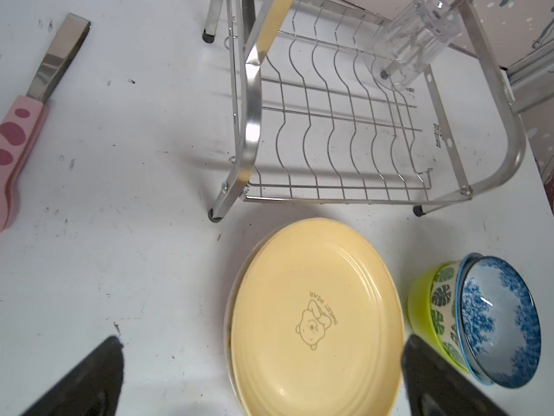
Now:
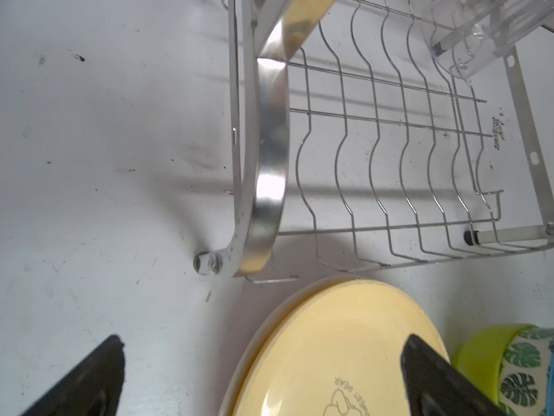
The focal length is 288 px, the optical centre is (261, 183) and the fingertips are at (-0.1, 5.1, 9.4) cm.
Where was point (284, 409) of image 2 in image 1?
[271, 307]
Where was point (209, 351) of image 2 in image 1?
[219, 274]
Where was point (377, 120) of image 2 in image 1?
[332, 117]
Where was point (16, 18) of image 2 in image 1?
[93, 58]
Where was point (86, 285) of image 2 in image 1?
[138, 223]
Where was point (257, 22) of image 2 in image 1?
[242, 47]
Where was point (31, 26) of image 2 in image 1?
[102, 63]
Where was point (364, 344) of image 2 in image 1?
[329, 269]
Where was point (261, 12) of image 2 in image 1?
[246, 44]
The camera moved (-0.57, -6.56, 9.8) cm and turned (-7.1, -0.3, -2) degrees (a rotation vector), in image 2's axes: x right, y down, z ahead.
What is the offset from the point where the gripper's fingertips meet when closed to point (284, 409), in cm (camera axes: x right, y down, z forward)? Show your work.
Same point in image 1: (271, 307)
Lens distortion: small
Without the rotation = (271, 307) rotated by (7.1, 0.3, 2) degrees = (269, 267)
Shift in y = 267 − 409 = -142 px
Pixels from centre = 267 − 183 = 84 px
Depth = (focal length × move down − pixels from centre × move ahead) ÷ shift = (288 × (-6.56) − 84 × 9.8) ÷ (-142) = (-1889.28 − 823.2) ÷ (-142) = -2712.48 ÷ (-142) = 19.1 cm
Right of the camera ≈ 1.5 cm
Down from the camera ≈ 14.0 cm
Offset = (right, down, depth) − fingertips = (1.5, 14.0, 19.1) − (-0.1, 5.1, 9.4) = (1.6, 8.9, 9.7) cm
Is that point where the fingertips would close? no
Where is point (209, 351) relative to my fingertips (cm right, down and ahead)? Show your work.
Same point in image 1: (219, 274)
Lens distortion: small
Without the rotation = (219, 274) rotated by (7.1, 0.3, 2) degrees = (219, 235)
Shift in y = 235 − 351 = -116 px
Pixels from centre = 235 − 183 = 52 px
Depth = (focal length × move down − pixels from centre × move ahead) ÷ shift = (288 × (-6.56) − 52 × 9.8) ÷ (-116) = (-1889.28 − 509.6) ÷ (-116) = -2398.88 ÷ (-116) = 20.7 cm
Right of the camera ≈ -3.8 cm
Down from the camera ≈ 11.3 cm
Offset = (right, down, depth) − fingertips = (-3.8, 11.3, 20.7) − (-0.1, 5.1, 9.4) = (-3.7, 6.2, 11.3) cm
Is that point where the fingertips would close? no
